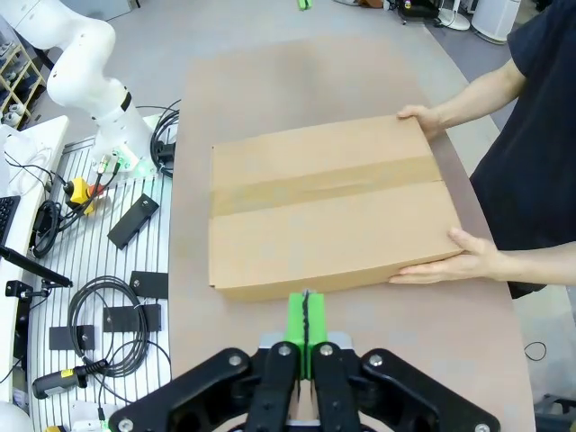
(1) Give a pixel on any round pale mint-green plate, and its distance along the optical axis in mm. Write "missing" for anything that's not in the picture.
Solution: missing
(2) how far away is the spot at (399,255) from the camera in this shot
[mm] Number only.
Solution: 406
(3) Can you tell how far the spot at (544,172) is from the camera in mm? Number only.
Solution: 421
(4) Do you have the box in sight? True or false?
Solution: true
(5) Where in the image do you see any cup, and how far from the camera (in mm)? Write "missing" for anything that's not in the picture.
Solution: missing
